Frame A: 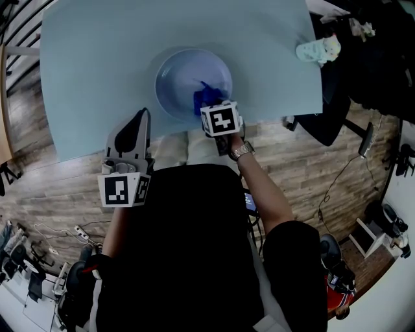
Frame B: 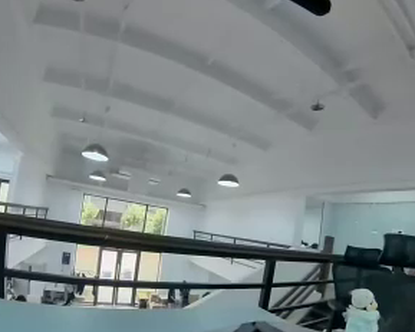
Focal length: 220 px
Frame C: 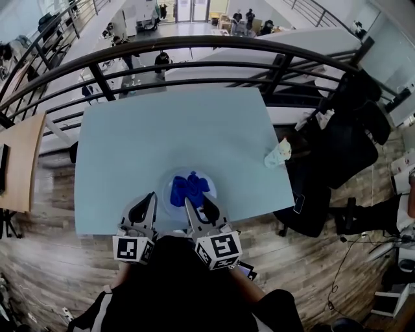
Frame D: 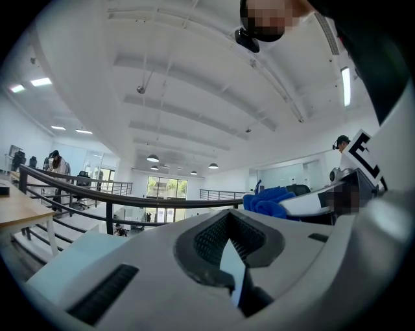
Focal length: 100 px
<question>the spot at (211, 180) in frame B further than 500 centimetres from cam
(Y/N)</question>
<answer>Y</answer>
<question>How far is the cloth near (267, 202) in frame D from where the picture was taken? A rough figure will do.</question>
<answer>14 centimetres</answer>
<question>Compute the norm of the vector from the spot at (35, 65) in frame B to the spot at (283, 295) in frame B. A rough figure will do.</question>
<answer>597 centimetres</answer>
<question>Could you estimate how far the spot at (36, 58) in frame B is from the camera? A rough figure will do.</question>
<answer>319 centimetres</answer>
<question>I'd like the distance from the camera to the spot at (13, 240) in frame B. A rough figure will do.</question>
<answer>347 centimetres</answer>
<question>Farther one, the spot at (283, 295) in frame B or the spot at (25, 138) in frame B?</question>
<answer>The spot at (25, 138) in frame B</answer>
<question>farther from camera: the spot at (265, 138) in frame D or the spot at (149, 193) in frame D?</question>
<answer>The spot at (149, 193) in frame D</answer>
